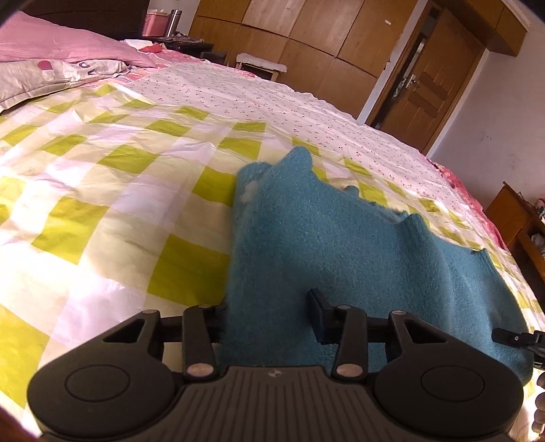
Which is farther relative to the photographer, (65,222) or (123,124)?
(123,124)

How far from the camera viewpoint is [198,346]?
71 millimetres

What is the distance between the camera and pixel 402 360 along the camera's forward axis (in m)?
0.06

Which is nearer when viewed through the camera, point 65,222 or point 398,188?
point 65,222

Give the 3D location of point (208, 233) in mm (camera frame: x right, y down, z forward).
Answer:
(-54, -2, 205)

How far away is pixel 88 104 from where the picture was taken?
0.977 ft

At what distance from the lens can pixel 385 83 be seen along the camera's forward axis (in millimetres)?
2181

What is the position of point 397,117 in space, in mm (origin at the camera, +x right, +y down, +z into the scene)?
(1327, -1280, 2293)

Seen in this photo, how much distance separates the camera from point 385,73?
2.09m

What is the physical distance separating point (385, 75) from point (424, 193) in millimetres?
2338

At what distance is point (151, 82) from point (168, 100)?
0.584ft

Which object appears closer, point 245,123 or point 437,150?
point 245,123

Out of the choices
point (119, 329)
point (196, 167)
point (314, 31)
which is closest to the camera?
point (119, 329)

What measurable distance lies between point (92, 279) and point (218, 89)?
0.65 meters

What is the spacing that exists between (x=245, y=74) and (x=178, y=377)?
3.845 feet

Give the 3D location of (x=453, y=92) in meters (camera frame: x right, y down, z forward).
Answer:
(2.110, -1.698, 2.062)

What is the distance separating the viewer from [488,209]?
4.204 feet

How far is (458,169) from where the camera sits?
85.74 inches

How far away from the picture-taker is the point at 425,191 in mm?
589

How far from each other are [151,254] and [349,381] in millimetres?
156

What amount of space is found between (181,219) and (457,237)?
0.53 m

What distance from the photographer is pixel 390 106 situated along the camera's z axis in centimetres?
229.7

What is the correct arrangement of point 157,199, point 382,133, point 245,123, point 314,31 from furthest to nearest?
point 314,31
point 382,133
point 245,123
point 157,199
